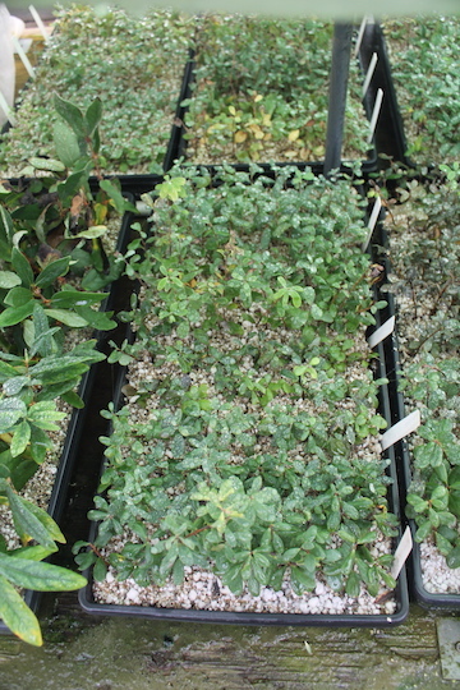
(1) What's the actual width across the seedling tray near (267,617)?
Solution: 276 millimetres
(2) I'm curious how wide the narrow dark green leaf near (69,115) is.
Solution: 21 millimetres
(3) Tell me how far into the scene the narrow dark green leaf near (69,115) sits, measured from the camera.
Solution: 895 millimetres
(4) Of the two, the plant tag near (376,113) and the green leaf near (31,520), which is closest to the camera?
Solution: the green leaf
